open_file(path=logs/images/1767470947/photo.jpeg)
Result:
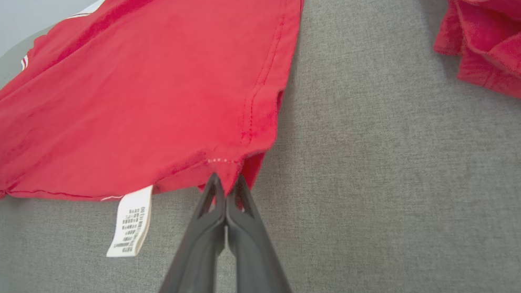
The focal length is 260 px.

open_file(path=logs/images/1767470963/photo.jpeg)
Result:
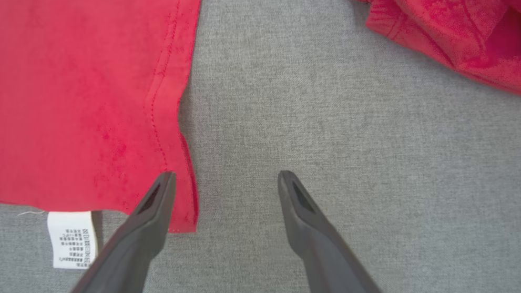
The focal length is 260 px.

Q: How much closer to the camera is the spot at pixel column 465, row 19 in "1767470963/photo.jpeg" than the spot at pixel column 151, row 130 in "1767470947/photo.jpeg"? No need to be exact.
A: 8 cm
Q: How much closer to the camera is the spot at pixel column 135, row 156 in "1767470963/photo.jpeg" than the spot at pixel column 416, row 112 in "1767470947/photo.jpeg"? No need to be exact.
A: 3 cm
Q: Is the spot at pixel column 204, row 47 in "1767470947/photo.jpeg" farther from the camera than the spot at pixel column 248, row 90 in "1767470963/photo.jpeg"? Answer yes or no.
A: yes
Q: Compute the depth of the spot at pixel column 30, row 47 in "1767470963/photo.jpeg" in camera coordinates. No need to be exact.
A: ~14 cm
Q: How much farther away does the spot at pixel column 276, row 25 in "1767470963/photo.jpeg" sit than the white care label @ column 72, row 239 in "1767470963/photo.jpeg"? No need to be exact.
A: ~3 cm
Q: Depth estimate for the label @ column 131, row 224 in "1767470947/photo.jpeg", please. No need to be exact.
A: ~11 cm
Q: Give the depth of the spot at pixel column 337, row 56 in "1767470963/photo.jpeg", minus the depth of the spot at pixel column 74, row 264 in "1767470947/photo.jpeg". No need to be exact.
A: -5 cm
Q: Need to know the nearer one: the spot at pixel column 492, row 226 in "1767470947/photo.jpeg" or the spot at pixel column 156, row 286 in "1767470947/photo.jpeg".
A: the spot at pixel column 492, row 226 in "1767470947/photo.jpeg"
